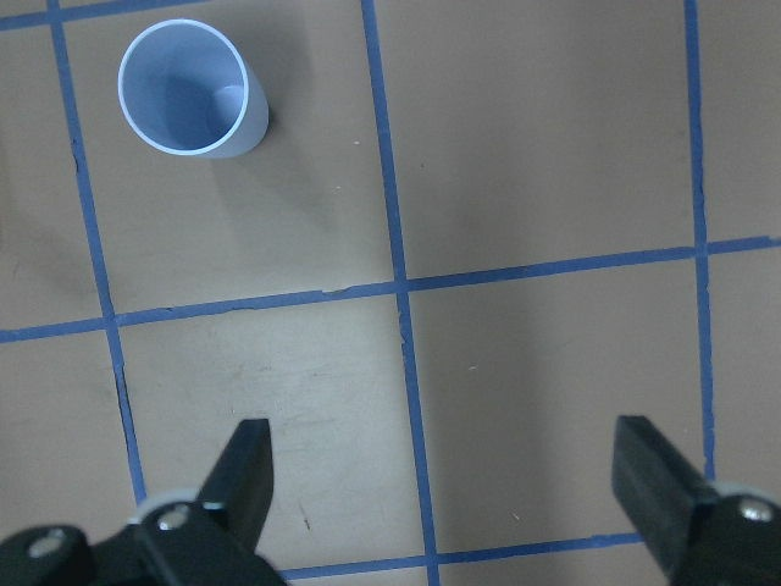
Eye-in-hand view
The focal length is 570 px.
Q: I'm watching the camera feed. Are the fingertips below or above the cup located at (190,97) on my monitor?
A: Below
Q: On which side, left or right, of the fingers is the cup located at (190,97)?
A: Left
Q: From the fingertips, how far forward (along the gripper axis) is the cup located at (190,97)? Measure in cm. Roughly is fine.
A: 29 centimetres
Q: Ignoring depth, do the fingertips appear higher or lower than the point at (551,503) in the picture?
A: Higher
